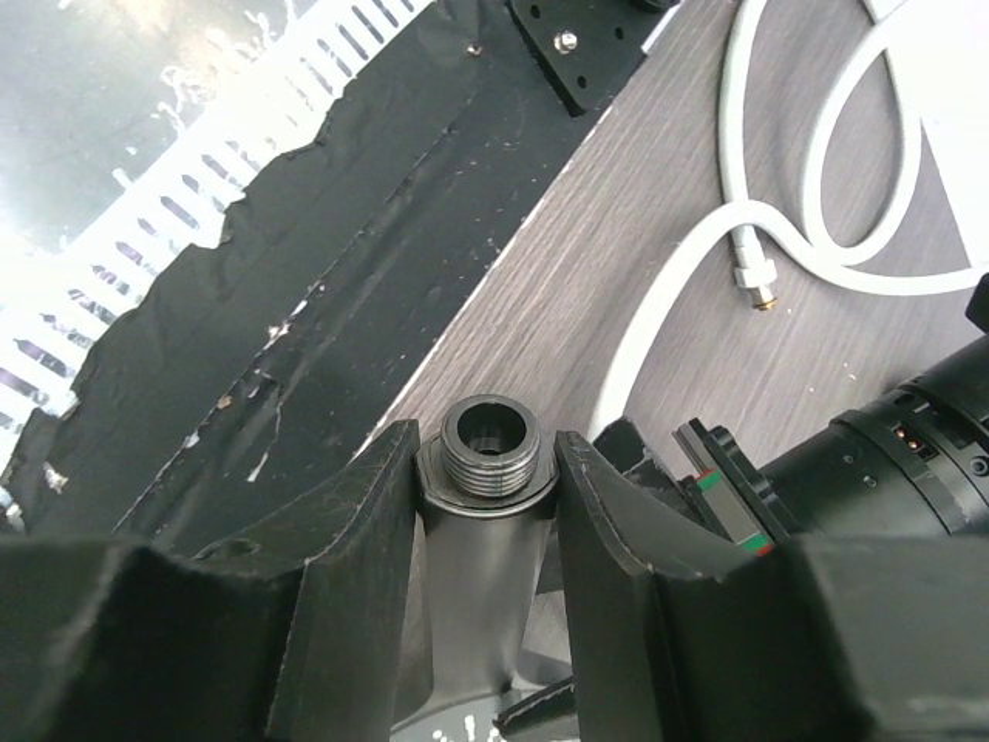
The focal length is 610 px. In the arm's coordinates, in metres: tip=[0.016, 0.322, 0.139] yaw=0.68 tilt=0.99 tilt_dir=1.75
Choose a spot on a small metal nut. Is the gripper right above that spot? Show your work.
Small metal nut: at (753, 279)
Spot straight below the gripper: (485, 443)
Error right in the image ≈ 0.283 m
Error up in the image ≈ 0.066 m
Image right, in the arm's axes = (cos(yaw), sin(yaw)) = (cos(0.68), sin(0.68)) = (0.778, 0.629)
Image up, in the arm's axes = (-sin(yaw), cos(yaw)) = (-0.629, 0.778)
Move = error right × image right + error up × image up = 0.283 × (0.778, 0.629) + 0.066 × (-0.629, 0.778) = (0.179, 0.229) m
New position = tip + move = (0.016, 0.322) + (0.179, 0.229) = (0.195, 0.551) m
Distance to move = √(0.179² + 0.229²) = 0.291 m
Lined up (within 0.02 m)? 0.291 ≥ 0.02, so no
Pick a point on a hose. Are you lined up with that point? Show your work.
Hose: at (733, 155)
Spot straight below the gripper: (485, 443)
Error right in the image ≈ 0.260 m
Error up in the image ≈ 0.142 m
Image right, in the arm's axes = (cos(yaw), sin(yaw)) = (cos(0.68), sin(0.68)) = (0.778, 0.629)
Image up, in the arm's axes = (-sin(yaw), cos(yaw)) = (-0.629, 0.778)
Move = error right × image right + error up × image up = 0.260 × (0.778, 0.629) + 0.142 × (-0.629, 0.778) = (0.113, 0.274) m
New position = tip + move = (0.016, 0.322) + (0.113, 0.274) = (0.129, 0.596) m
Distance to move = √(0.113² + 0.274²) = 0.296 m
Lined up (within 0.02 m)? 0.296 ≥ 0.02, so no
